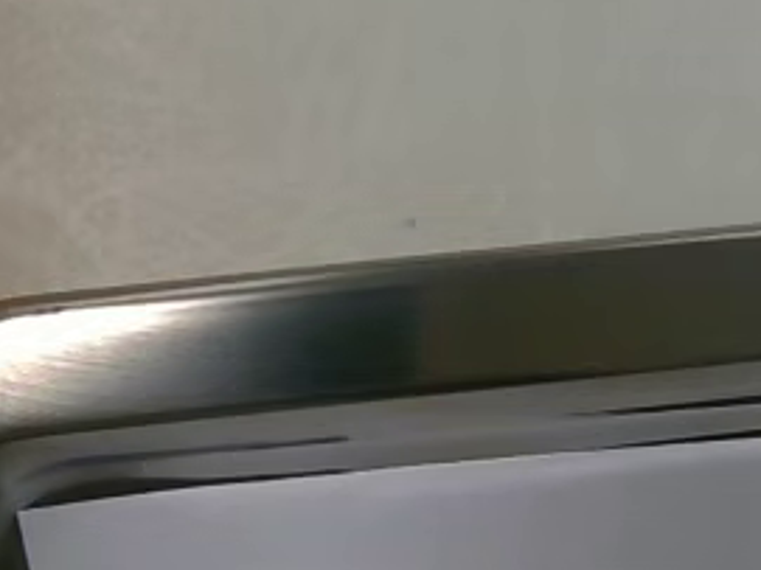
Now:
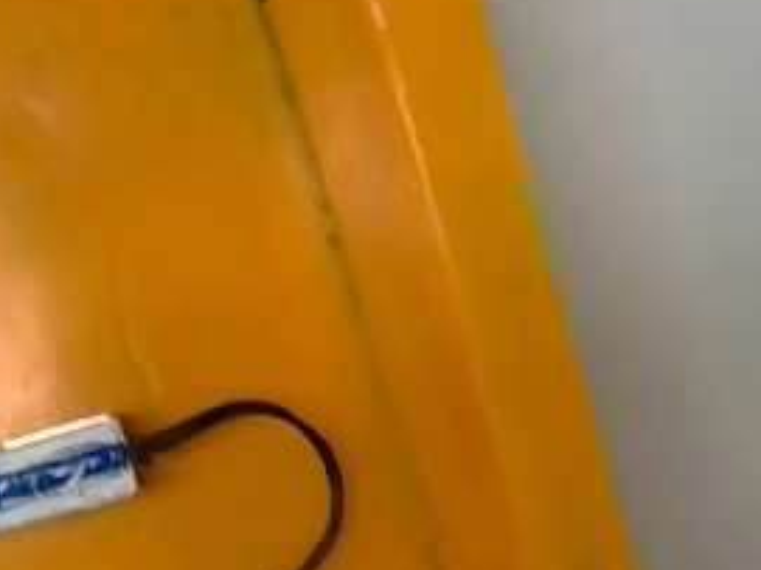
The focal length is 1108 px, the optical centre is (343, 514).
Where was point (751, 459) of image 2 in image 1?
[138, 79]
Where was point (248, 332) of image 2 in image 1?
out of view
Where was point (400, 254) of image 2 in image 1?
out of view
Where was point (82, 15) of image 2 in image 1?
out of view
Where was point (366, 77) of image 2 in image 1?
out of view
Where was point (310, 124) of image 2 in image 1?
out of view
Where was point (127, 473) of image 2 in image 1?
out of view
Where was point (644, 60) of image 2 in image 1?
out of view
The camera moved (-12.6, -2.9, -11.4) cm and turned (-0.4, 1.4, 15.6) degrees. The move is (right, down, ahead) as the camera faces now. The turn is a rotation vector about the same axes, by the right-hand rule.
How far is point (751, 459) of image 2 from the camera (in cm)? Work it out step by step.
Same point in image 1: (138, 79)
Lens distortion: small
With the camera's turn undone = (138, 79) rotated by (0.4, -1.4, -15.6) degrees = (-2, 143)
Parallax in x = -2 - 751 = -753 px
Pixels from centre = -2 - 343 = -345 px
Depth = (focal length × move right - pixels from centre × move ahead) / parallax = (1108 × (-12.6) - (-345) × (-11.4)) / (-753) = (-13960.8 - 3933) / (-753) = -17893.8 / (-753) = 23.8 cm
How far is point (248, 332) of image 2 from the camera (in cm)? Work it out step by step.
Same point in image 1: out of view, so can't triangulate
Depth ≈ 21.8 cm
